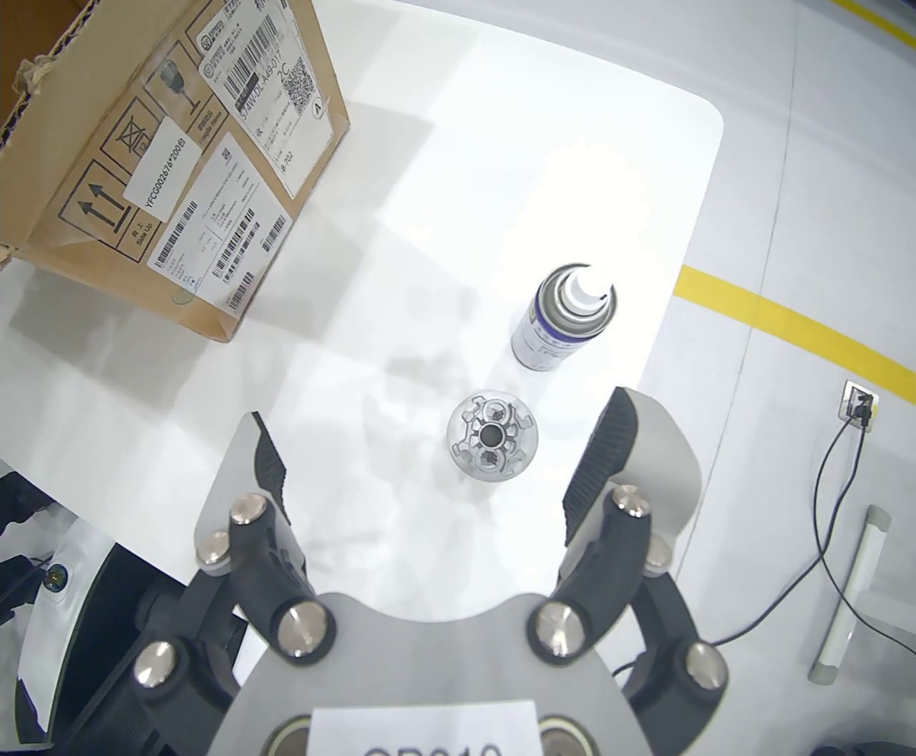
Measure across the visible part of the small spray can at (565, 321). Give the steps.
Physical size: about 4.2 cm
Endpoints: (539, 286), (582, 344)
Apparent size = sqrt((582 - 539)^2 + (344 - 286)^2) = 72 px
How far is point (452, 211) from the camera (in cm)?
30.5
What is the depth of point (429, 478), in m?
0.28
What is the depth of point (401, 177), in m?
0.31
